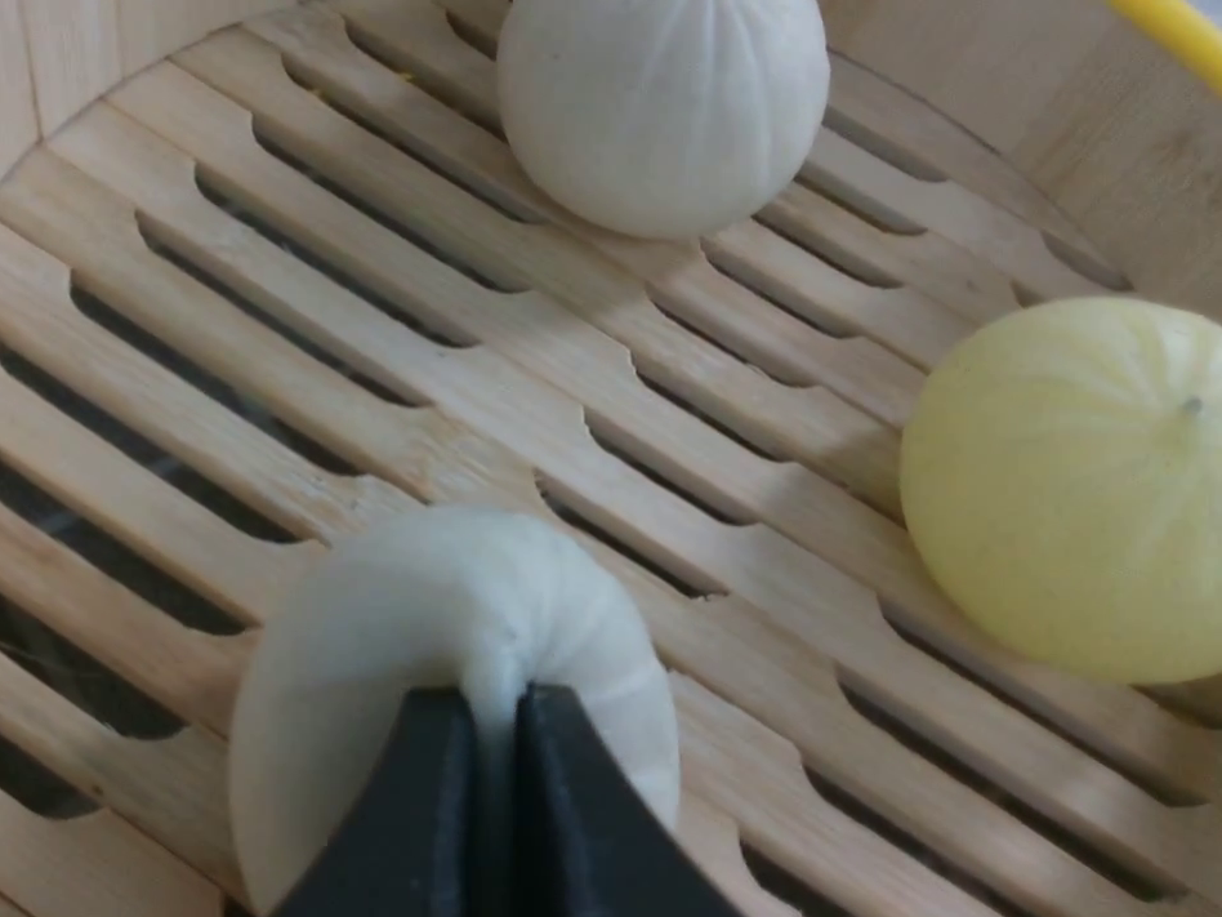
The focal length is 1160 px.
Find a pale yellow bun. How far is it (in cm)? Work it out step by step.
Pixel: (1088, 485)
Opposite edges: (1076, 297), (1076, 673)
Size in pixels = 673 − 297 = 376 px
Actual size ≈ 5.6 cm
Depth = focal length × actual size ÷ size in pixels = 1160 × 5.6 ÷ 376 = 17.3 cm
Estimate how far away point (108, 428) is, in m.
0.174
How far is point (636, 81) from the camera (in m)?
0.180
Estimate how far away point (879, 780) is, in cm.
16.5
